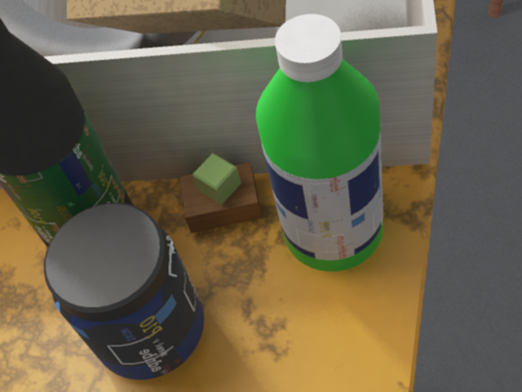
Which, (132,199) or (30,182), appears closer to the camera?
(30,182)

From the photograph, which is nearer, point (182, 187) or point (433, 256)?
point (182, 187)

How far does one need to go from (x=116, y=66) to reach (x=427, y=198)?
209mm

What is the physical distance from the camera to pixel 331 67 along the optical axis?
0.36 m

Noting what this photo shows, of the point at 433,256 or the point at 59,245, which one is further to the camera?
the point at 433,256

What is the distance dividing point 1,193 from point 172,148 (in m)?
0.14

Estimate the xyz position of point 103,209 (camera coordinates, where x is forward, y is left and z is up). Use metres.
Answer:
(0.420, 0.083, -0.007)

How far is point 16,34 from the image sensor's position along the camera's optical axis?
19.98 inches

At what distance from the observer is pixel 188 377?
46.3 cm

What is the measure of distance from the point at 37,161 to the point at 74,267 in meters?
0.06

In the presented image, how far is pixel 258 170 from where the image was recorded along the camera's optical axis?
0.53m

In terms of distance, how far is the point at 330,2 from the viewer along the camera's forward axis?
608 millimetres

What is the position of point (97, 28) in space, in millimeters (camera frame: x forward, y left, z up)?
(540, 111, 113)

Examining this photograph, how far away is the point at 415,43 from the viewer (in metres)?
0.43

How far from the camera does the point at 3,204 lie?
0.55 m

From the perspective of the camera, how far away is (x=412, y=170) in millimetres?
518

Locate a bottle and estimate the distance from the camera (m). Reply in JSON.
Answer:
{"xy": [322, 148], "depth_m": 0.385}

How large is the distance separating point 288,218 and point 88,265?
117 mm
